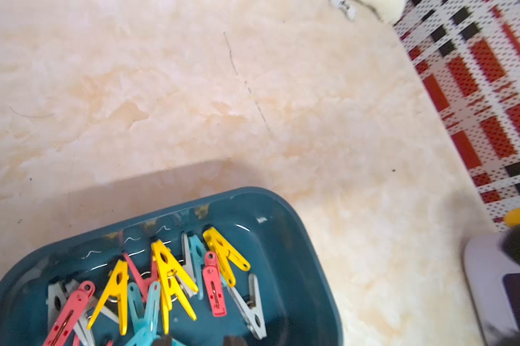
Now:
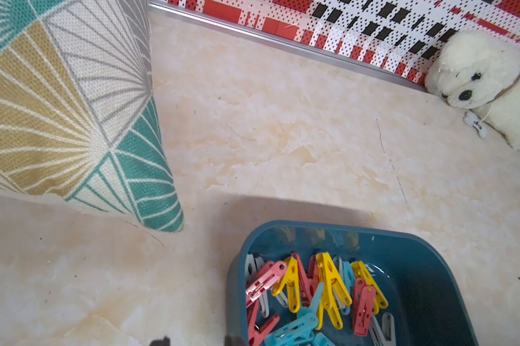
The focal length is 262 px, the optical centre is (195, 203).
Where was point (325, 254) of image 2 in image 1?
[157, 244]
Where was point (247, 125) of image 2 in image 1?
[38, 96]
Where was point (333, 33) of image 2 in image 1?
out of view
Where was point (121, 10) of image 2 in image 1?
out of view
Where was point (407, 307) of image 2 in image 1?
[273, 257]
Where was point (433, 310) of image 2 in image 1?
[291, 258]
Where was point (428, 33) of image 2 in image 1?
out of view
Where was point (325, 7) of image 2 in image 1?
out of view
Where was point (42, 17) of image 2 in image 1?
out of view
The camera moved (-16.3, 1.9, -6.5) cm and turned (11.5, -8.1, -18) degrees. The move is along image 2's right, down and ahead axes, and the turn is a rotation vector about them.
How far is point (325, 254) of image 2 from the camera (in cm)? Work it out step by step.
Same point in image 1: (157, 244)
Lens distortion: small
Without the rotation = (157, 244) rotated by (-11.5, 8.1, 18) degrees = (173, 290)
Parallax in x = 173 - 325 = -152 px
Pixels from centre = 173 - 195 = -22 px
Depth = (focal length * move right - pixels from centre * move ahead) / parallax = (262 * (-16.3) - (-22) * (-6.5)) / (-152) = (-4270.6 - 143) / (-152) = -4413.6 / (-152) = 29.0 cm
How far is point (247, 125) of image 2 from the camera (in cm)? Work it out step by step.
Same point in image 1: (38, 96)
Lens distortion: small, but non-square pixels can throw off triangulation
Depth by eye ~ 37.0 cm
